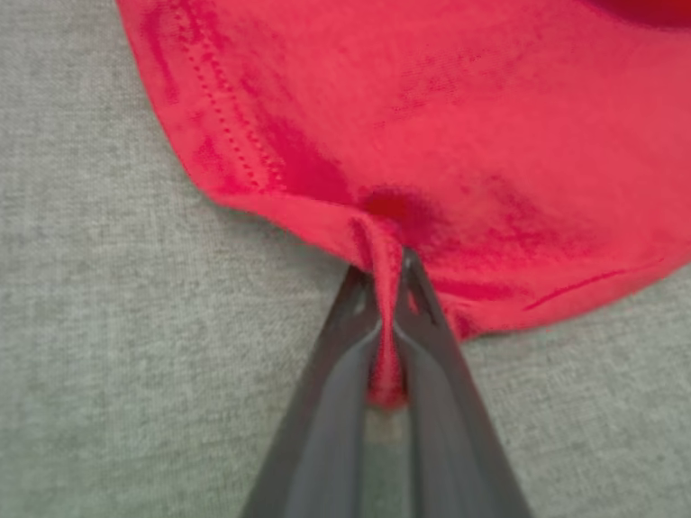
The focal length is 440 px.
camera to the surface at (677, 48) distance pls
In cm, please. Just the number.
12.5
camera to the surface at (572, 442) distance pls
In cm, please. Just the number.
8.6
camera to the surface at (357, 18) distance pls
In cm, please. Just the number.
11.4
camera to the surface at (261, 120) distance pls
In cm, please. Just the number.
10.2
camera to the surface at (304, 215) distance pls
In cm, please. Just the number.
9.0
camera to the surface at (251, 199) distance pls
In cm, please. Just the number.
9.0
